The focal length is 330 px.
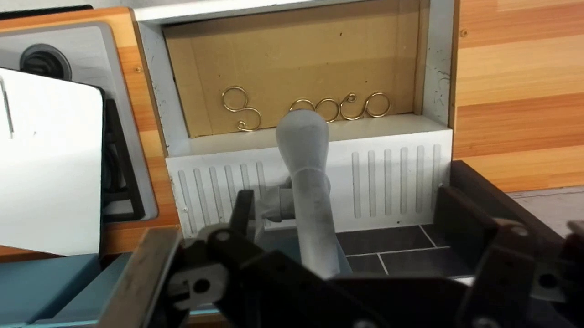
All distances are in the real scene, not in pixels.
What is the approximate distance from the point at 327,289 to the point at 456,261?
12.98 inches

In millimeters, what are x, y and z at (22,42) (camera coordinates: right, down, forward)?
(-276, -125, 344)

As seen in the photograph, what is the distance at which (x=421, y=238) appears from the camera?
0.401 metres

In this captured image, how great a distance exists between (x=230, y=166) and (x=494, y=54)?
31.2 cm

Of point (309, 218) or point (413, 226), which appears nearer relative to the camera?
point (309, 218)

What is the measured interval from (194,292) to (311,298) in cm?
5.1

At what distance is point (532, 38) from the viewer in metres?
0.336

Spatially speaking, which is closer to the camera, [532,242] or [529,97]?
[532,242]

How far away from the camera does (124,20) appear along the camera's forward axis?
1.140 ft

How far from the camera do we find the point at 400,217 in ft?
1.406

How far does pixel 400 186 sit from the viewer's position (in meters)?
0.413

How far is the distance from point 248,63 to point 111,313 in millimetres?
418

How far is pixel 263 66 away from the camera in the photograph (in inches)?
18.17

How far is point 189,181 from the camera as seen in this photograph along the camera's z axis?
41.6 cm

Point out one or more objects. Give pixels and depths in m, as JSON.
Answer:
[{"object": "white board", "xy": [50, 159], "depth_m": 0.363}, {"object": "basin", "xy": [297, 54], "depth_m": 0.455}]

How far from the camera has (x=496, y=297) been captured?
8.1 cm

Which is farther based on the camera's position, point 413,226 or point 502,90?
point 413,226

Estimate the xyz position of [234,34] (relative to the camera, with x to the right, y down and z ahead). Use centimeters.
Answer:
(-7.6, -17.2, 44.5)
